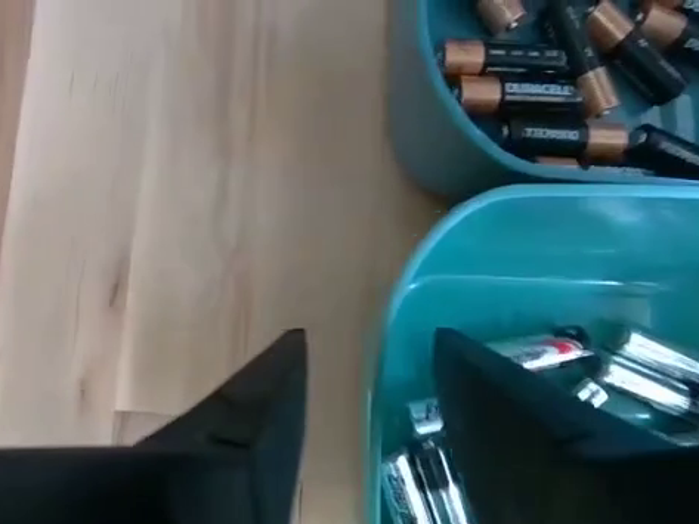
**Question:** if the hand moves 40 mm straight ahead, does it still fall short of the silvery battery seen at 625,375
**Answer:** Yes

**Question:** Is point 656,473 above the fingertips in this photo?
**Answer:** No

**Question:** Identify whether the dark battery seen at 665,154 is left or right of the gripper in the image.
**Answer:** Right

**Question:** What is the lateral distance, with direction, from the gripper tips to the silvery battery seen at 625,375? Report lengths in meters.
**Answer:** Right 0.101 m

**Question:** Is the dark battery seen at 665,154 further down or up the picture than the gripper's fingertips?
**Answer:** Up

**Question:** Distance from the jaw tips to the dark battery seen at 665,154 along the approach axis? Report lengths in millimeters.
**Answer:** About 88 mm

